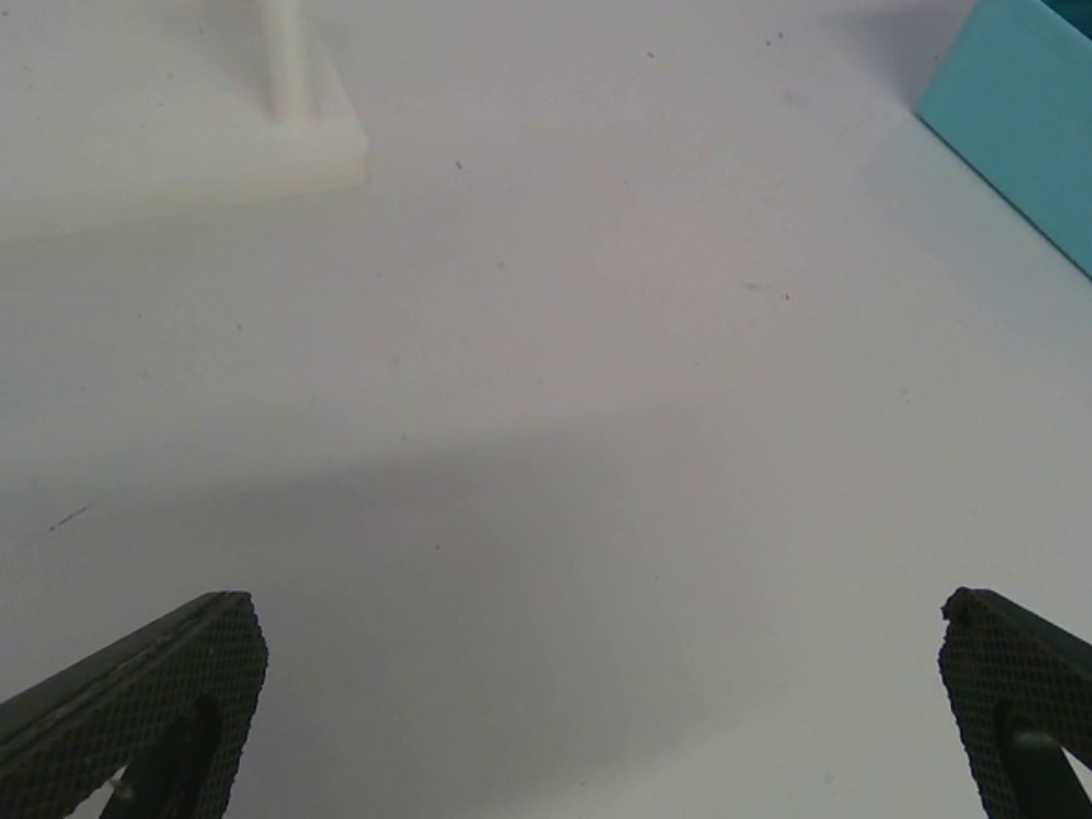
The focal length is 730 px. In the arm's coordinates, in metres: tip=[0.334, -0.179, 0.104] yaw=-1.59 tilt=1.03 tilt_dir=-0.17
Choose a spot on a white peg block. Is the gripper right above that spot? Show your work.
White peg block: pixel (168, 140)
Going straight down, the gripper lands at: (498, 733)
Gap right in the image ≈ -0.114 m
Gap up in the image ≈ 0.160 m
Image right, in the arm's axes = (cos(yaw), sin(yaw)) = (cos(-1.59), sin(-1.59)) = (-0.019, -1.000)
Image up, in the arm's axes = (-sin(yaw), cos(yaw)) = (1.000, -0.019)
Move = gap right * image right + gap up * image up = -0.114 * (-0.019, -1.000) + 0.160 * (1.000, -0.019) = (0.162, 0.111) m
Target = tip + move = (0.334, -0.179) + (0.162, 0.111) = (0.496, -0.068) m
Length of the move = sqrt(0.162^2 + 0.111^2) = 0.196 m
Lined up (within 0.02 m)? 0.196 >= 0.02, so no
